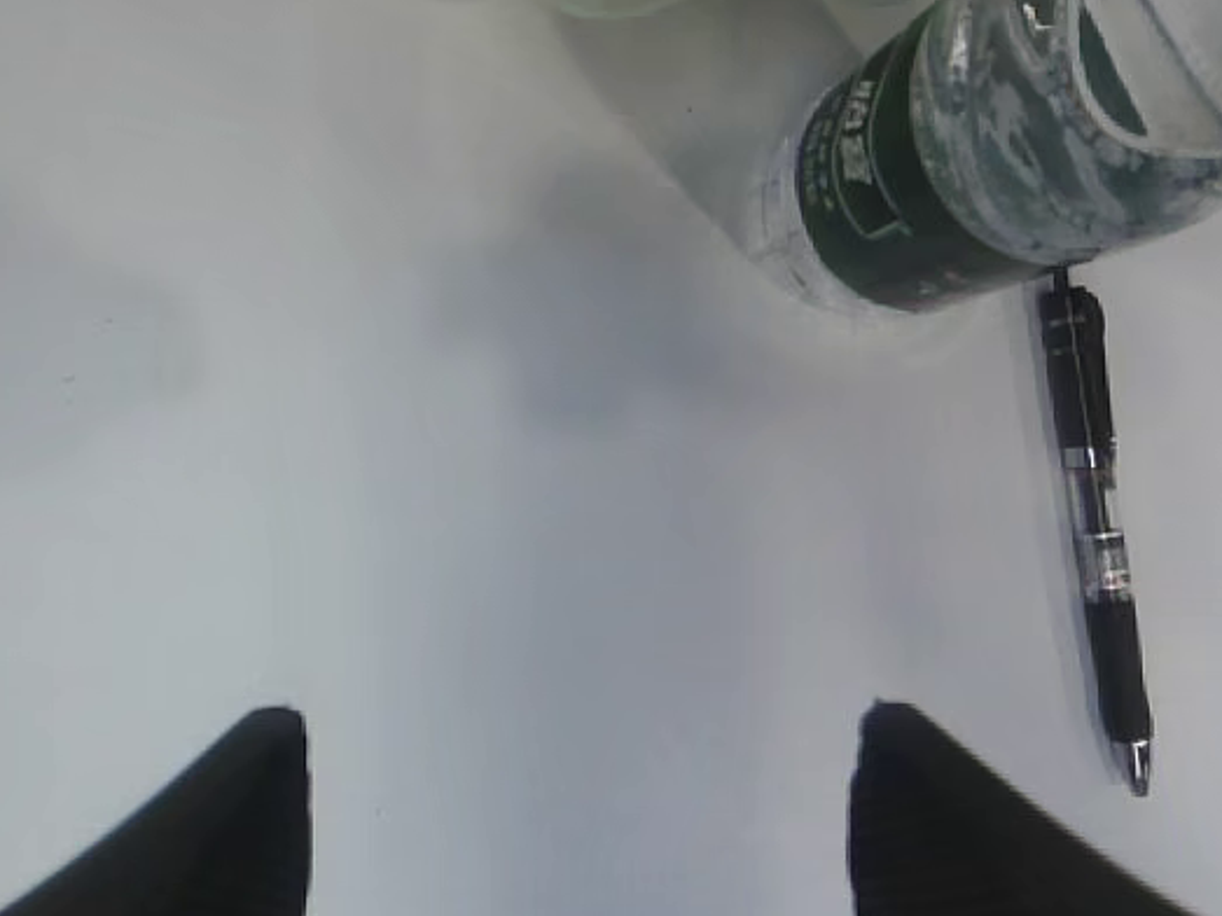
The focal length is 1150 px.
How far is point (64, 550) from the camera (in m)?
0.26
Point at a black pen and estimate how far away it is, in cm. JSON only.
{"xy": [1071, 318], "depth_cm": 30.7}
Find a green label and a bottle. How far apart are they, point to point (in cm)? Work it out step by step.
Green label: at (879, 225), depth: about 23.1 cm
Bottle: at (1066, 113), depth: about 17.6 cm
Gap across the image: about 1.4 cm
Depth gap = 23.1 - 17.6 = 5.5 cm
Total distance = sqrt(gap across the image^2 + depth gap^2) = sqrt(1.4^2 + 5.5^2) = 5.7 cm
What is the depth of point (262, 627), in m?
0.27
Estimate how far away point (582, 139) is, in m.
0.29
